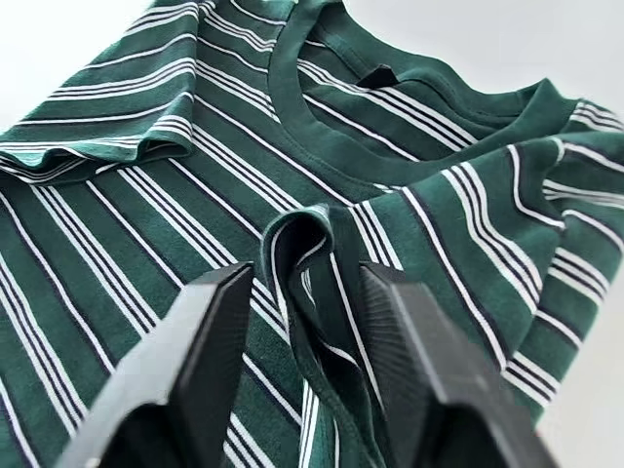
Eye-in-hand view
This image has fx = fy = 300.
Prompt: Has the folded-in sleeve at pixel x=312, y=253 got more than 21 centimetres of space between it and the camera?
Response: no

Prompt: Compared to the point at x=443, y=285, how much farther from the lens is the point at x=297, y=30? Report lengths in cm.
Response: 8.0

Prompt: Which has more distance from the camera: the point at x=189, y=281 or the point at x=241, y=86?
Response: point at x=241, y=86

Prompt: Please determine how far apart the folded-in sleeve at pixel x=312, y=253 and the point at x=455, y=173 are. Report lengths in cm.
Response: 7.4

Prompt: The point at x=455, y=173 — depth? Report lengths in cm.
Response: 12.9

